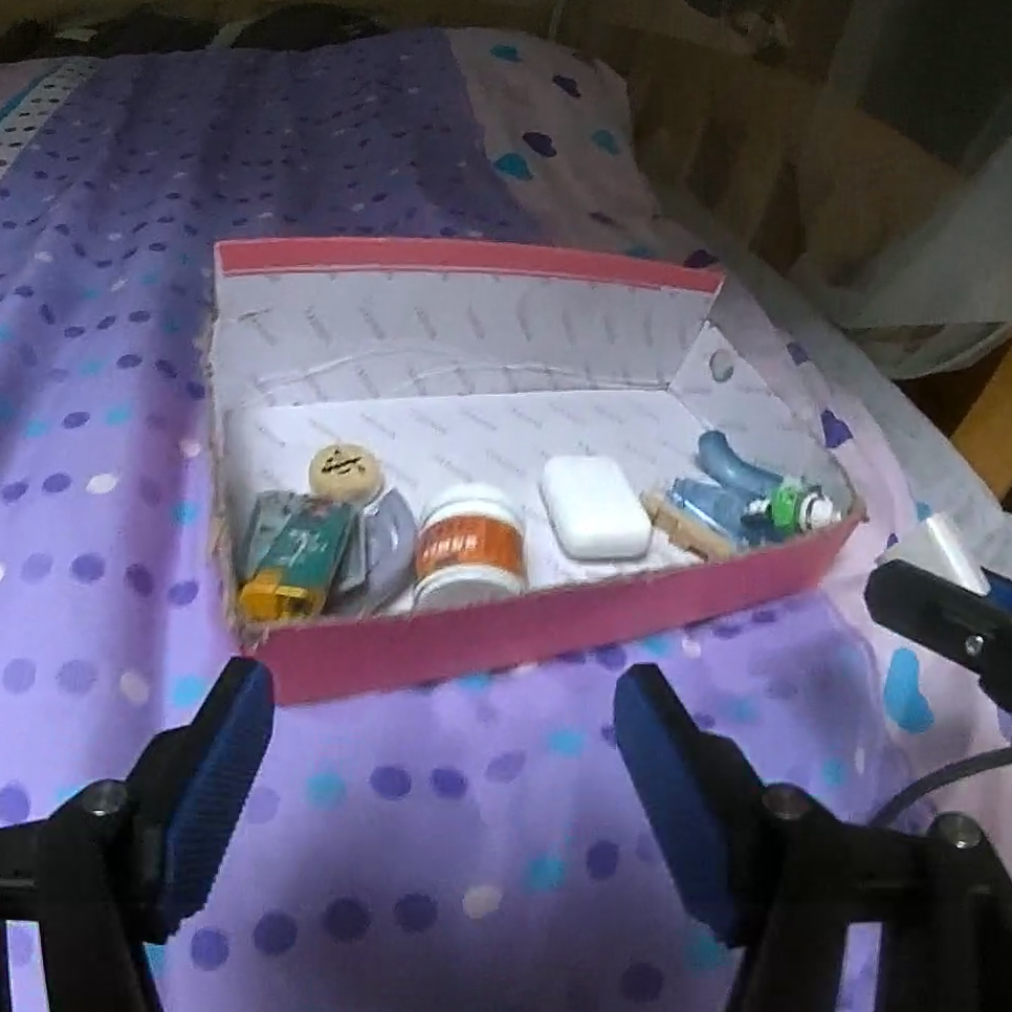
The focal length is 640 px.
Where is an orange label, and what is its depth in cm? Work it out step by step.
Pixel: (451, 542)
Edges: (417, 546), (522, 546)
Span in the image = 522 - 417 = 105 px
True span ≈ 3.6 cm
Depth = focal length · true span / span in the image = 640 · 3.6 / 105 = 21.9 cm
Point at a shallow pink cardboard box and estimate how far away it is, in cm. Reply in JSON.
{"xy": [451, 357], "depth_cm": 32.7}
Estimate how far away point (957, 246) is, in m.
0.391
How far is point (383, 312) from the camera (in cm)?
29.4
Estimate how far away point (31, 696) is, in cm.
16.8
